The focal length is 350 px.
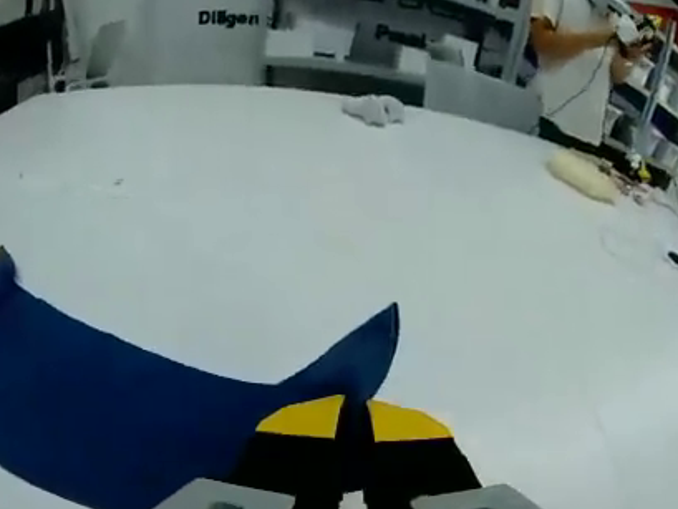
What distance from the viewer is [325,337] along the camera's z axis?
0.851 feet

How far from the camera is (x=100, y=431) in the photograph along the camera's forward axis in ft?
0.524

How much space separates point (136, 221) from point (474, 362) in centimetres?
35.4

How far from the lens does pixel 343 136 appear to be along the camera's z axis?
612mm

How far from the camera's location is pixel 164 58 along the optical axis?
2084mm

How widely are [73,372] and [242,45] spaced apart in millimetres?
2540

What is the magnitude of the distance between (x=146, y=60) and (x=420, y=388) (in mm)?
2833

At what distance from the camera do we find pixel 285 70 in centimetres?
213.4

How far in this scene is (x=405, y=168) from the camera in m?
0.538

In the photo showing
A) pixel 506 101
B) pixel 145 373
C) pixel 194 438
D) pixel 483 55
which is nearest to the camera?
pixel 194 438

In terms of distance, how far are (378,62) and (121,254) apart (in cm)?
247.3

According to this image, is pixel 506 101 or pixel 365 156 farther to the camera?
pixel 506 101

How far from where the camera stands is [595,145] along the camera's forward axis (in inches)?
38.90

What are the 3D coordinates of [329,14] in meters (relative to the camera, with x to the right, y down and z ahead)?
(-0.072, -1.668, 2.025)

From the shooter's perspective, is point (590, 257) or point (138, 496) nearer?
point (138, 496)

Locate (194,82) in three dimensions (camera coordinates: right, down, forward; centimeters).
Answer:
(-108.4, -127.8, 223.4)

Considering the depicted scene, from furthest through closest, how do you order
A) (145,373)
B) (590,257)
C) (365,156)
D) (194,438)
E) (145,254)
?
(365,156) → (590,257) → (145,254) → (145,373) → (194,438)

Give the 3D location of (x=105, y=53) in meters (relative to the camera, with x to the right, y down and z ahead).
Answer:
(-1.440, -1.208, 1.527)

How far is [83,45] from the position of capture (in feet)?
5.324

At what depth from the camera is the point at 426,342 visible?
0.269m

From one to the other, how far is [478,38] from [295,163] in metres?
2.514

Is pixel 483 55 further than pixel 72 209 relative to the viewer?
Yes

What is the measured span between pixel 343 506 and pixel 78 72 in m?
2.810
